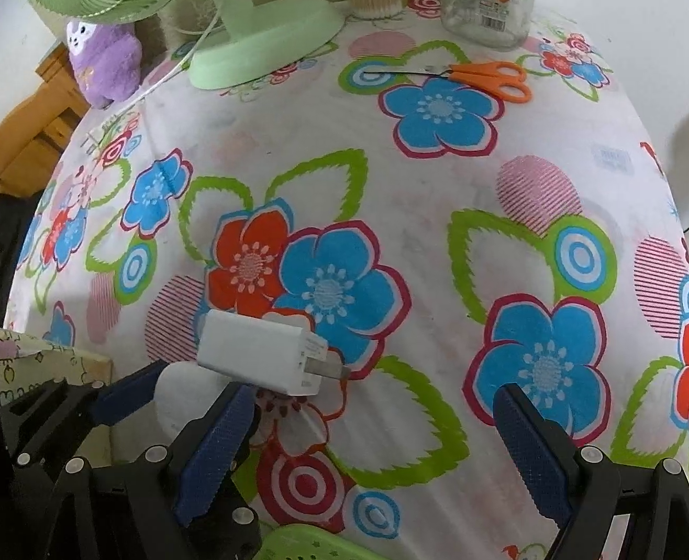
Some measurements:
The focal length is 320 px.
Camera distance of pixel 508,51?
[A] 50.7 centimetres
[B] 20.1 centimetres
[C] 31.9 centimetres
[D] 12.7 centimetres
B
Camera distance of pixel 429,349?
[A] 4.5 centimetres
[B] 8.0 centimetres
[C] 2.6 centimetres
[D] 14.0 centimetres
D
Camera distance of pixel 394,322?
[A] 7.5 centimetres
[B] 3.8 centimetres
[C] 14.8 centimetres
C
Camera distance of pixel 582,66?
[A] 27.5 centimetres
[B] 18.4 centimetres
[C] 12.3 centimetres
B
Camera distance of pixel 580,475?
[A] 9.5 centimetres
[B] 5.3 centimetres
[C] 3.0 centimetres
B
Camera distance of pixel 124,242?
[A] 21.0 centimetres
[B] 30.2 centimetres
A
